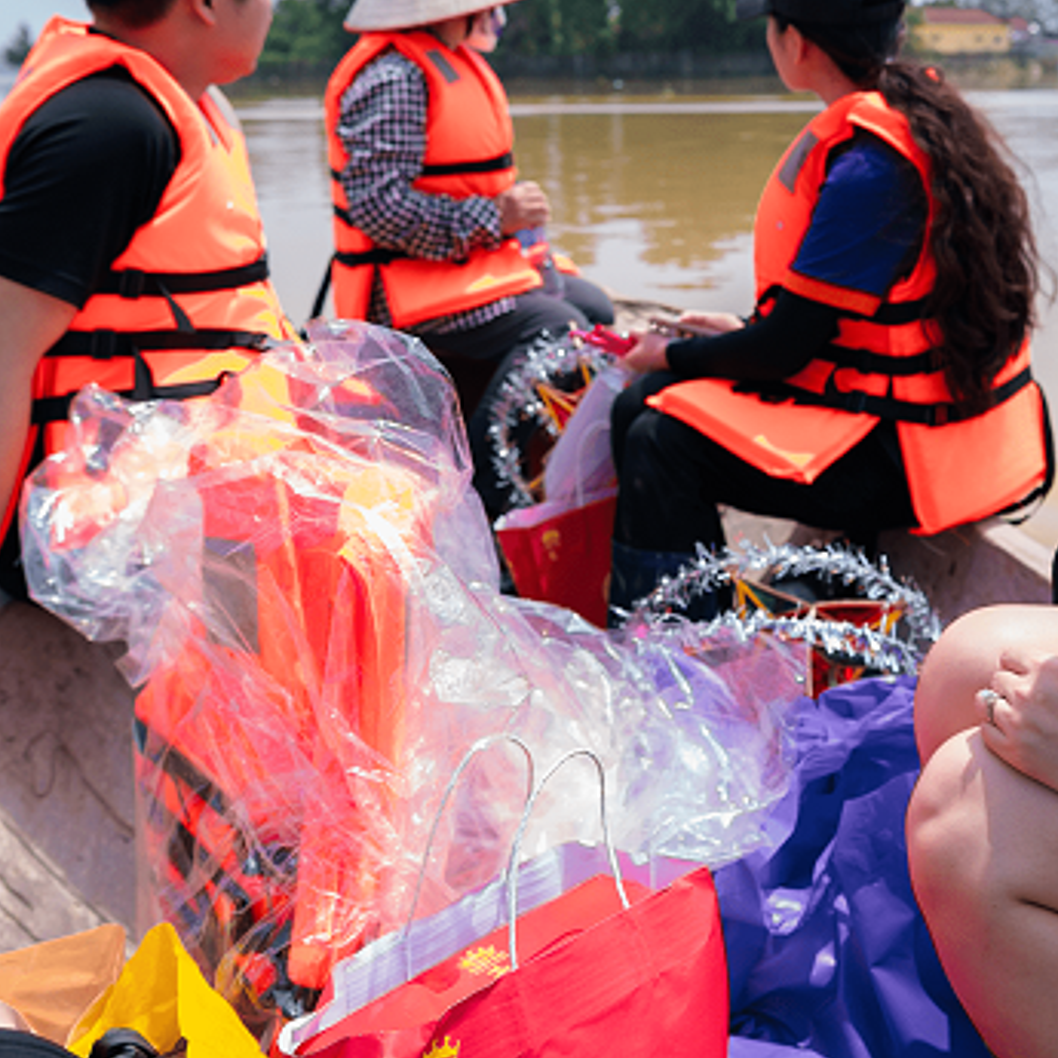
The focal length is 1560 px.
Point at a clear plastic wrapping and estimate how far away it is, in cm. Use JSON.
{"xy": [366, 660], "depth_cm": 144.7}
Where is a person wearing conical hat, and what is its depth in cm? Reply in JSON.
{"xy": [443, 161], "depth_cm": 269.9}
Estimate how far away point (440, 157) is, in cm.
269.6
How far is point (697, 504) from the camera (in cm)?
207.9
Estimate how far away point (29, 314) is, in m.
1.68
